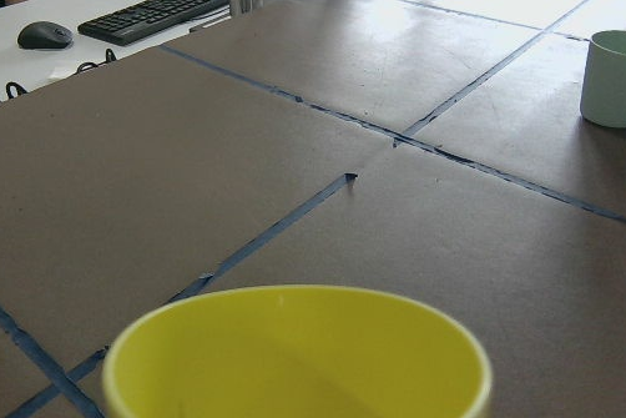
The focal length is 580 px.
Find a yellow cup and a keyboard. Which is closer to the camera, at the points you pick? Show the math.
Yellow cup: pixel (309, 371), depth ≈ 15.4 cm
Keyboard: pixel (178, 5), depth ≈ 124.8 cm
Compare the depths: 15.4 < 124.8
Closer: yellow cup
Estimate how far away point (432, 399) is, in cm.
13.3
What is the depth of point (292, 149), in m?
0.58
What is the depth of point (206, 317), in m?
0.15
